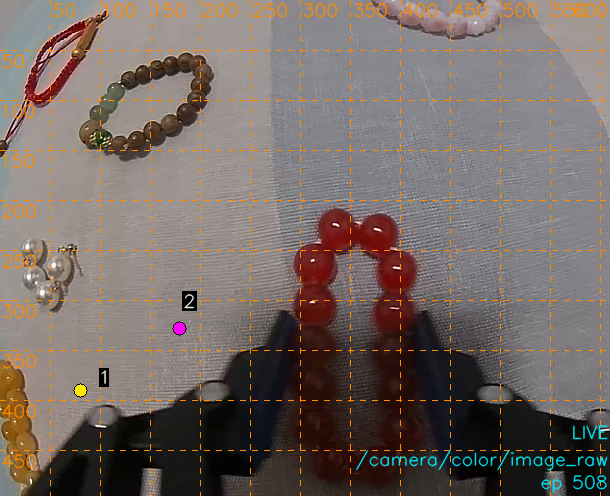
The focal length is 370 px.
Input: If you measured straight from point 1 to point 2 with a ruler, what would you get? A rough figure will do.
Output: From point 1 to point 2 it is 5cm.
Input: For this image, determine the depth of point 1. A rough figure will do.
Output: The camera sees point 1 at a depth of 12cm.
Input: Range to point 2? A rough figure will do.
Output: Looking through the camera, point 2 is about 12cm away.
